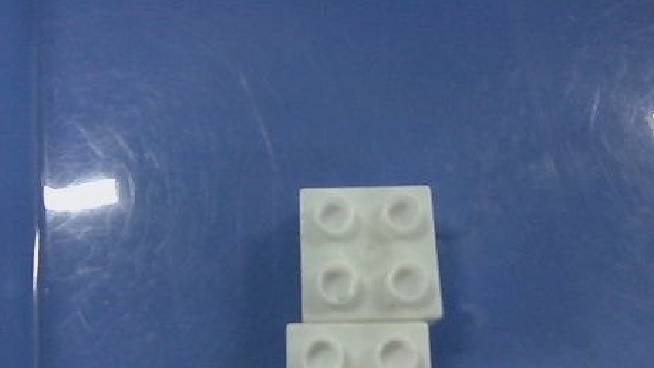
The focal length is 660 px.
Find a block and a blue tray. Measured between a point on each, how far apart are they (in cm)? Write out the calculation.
Block: pixel (367, 237), depth ≈ 15.6 cm
Blue tray: pixel (161, 33), depth ≈ 19.9 cm
Difference across the image ≈ 8.2 cm
Depth difference = 19.9 - 15.6 = 4.3 cm
Total distance = √(difference across the image² + depth difference²) = √(8.2² + 4.3²) = 9.3 cm
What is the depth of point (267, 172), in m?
0.183
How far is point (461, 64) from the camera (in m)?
0.196
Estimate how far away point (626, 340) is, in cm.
16.8
